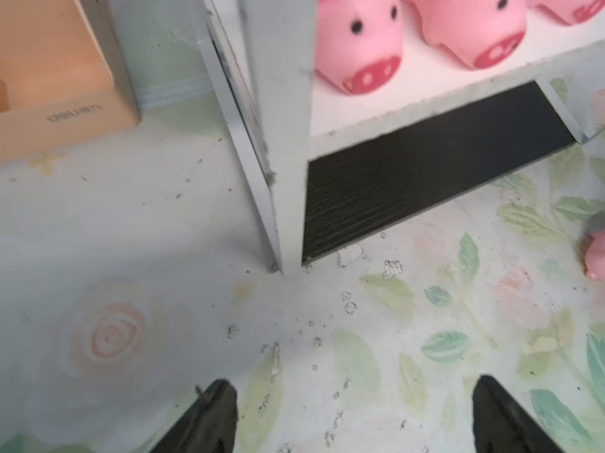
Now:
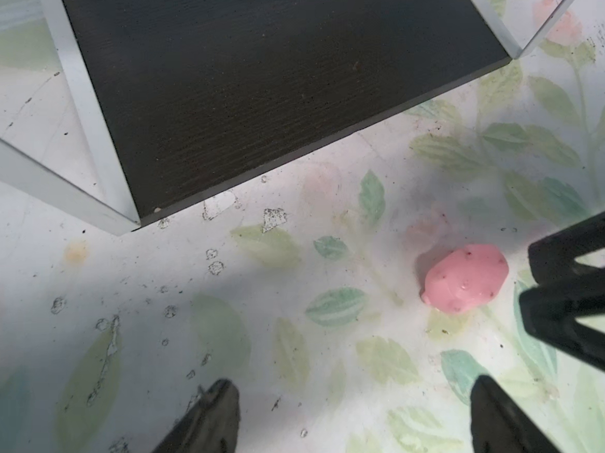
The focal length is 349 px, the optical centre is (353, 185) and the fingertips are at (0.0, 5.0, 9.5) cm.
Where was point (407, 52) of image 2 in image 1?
[493, 134]
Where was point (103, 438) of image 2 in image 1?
[272, 443]
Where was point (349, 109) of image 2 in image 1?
[451, 181]
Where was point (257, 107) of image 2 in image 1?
[379, 176]
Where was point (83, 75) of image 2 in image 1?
[246, 141]
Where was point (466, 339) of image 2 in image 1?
[550, 381]
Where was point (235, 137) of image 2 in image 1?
[364, 201]
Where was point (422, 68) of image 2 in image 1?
[506, 148]
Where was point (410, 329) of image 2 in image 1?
[504, 369]
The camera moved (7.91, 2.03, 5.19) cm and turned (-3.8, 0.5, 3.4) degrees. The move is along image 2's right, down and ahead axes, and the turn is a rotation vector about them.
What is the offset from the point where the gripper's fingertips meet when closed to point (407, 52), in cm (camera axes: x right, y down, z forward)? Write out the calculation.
Same point in image 1: (493, 134)
Lens distortion: small
With the camera's turn undone = (493, 134) rotated by (3.8, -0.5, -3.4) degrees = (487, 102)
Disparity in x = 487 - 407 = 80 px
Pixels from centre = 487 - 353 = 134 px
Depth = (focal length · move right - pixels from centre · move ahead) / disparity = (349 · 7.91 - 134 · 5.19) / 80 = (2760.59 - 695.46) / 80 = 2065.13 / 80 = 25.8 cm
Right of the camera ≈ 4.0 cm
Down from the camera ≈ -9.3 cm
From the fingertips = (right, down, depth) - fingertips = (4.0, -9.3, 25.8) - (0.0, 5.0, 9.5) = (4.0, -14.3, 16.3) cm
Between the fingers? no
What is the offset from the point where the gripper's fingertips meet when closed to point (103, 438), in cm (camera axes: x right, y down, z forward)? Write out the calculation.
Same point in image 1: (272, 443)
Lens distortion: small
With the camera's turn undone = (272, 443) rotated by (3.8, -0.5, -3.4) degrees = (287, 413)
Disparity in x = 287 - 103 = 184 px
Pixels from centre = 287 - 353 = -66 px
Depth = (focal length · move right - pixels from centre · move ahead) / disparity = (349 · 7.91 - (-66) · 5.19) / 184 = (2760.59 - (-342.54)) / 184 = 3103.13 / 184 = 16.9 cm
Right of the camera ≈ -12.2 cm
Down from the camera ≈ 11.5 cm
From the fingertips = (right, down, depth) - fingertips = (-12.2, 11.5, 16.9) - (0.0, 5.0, 9.5) = (-12.2, 6.5, 7.4) cm
Between the fingers? no
